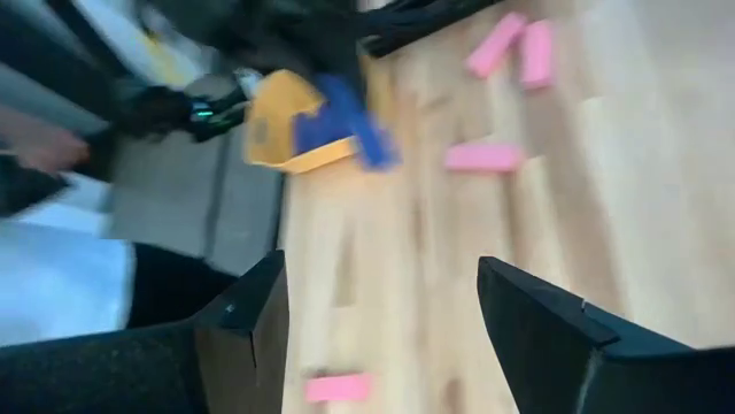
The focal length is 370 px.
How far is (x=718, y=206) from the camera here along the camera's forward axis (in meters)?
0.283

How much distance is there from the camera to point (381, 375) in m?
0.395

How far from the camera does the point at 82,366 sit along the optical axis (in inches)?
1.56

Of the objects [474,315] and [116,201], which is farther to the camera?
[116,201]

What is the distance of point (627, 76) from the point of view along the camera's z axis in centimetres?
34.9

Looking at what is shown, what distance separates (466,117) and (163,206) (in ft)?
9.219

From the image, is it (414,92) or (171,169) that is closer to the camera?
(414,92)

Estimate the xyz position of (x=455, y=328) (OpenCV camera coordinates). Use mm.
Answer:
(79, 118, 367)

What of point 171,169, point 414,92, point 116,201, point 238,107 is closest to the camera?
point 414,92

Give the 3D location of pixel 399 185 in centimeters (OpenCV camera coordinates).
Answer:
(2.9, -2.8, 46.0)

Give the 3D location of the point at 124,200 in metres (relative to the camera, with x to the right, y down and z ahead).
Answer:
(-2.123, -0.067, 3.131)

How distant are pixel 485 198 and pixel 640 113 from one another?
0.156 meters

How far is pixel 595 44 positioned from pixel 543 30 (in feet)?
0.179

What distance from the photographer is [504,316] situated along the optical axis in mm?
90

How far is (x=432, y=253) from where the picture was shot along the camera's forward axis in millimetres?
406

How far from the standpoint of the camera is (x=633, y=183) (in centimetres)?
31.9

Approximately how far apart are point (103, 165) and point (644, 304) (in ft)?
14.684

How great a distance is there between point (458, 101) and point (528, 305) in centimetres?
40.4

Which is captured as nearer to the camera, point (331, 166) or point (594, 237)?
point (594, 237)

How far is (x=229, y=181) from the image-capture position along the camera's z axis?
7.582 feet

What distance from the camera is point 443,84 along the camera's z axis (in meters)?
0.469

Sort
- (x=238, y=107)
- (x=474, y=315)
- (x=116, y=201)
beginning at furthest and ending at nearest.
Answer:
(x=116, y=201) → (x=238, y=107) → (x=474, y=315)

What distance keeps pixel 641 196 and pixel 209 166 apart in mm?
2594
